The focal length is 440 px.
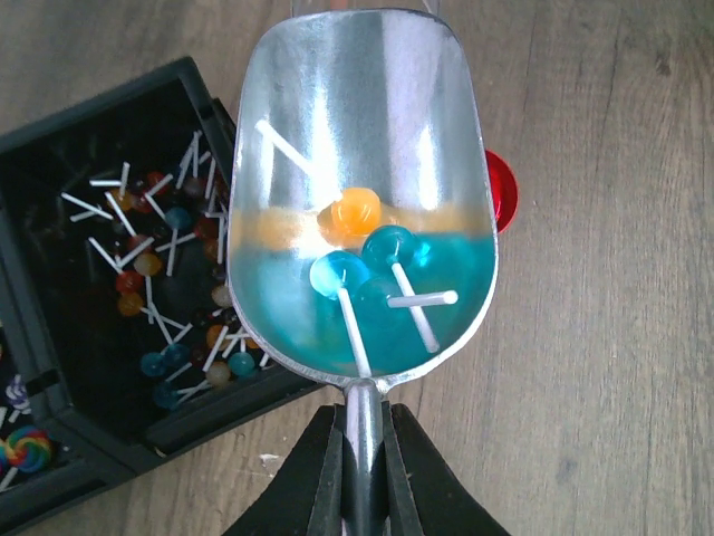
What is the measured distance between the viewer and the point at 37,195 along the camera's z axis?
0.23 m

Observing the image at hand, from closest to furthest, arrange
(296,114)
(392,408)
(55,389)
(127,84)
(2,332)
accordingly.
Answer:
1. (392,408)
2. (296,114)
3. (55,389)
4. (127,84)
5. (2,332)

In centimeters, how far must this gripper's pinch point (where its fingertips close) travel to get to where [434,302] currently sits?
3.2

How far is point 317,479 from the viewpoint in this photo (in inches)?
2.48

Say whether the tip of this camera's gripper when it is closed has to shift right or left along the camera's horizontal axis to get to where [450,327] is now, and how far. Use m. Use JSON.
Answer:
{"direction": "right", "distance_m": 0.018}

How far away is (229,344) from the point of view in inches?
10.32

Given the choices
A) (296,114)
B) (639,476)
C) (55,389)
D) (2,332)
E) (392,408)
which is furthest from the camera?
(2,332)

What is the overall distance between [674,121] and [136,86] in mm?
332

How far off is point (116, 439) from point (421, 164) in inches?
7.76

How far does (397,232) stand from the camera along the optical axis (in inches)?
4.24

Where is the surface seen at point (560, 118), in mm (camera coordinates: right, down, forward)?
(135, -103, 293)

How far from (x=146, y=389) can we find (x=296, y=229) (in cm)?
19.5

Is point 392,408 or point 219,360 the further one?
point 219,360

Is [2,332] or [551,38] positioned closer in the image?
[2,332]

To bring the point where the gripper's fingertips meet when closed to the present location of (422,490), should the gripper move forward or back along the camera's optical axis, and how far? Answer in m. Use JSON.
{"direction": "back", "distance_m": 0.036}

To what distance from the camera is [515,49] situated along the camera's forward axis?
0.30m

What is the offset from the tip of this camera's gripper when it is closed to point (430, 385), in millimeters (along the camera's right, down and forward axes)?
(41, 34, 169)

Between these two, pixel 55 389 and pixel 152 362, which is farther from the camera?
pixel 152 362

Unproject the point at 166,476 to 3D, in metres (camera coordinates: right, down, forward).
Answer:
(-0.117, 0.122, 0.260)

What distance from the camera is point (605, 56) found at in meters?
0.30

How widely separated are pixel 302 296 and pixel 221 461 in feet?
0.66

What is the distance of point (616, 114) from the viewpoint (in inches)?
11.52

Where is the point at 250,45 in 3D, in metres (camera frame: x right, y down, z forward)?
(-0.080, -0.162, 0.310)

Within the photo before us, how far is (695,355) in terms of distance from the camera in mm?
263

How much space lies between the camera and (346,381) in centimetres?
8.2

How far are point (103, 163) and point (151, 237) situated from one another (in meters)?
0.05

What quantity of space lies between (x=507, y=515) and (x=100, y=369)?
237mm
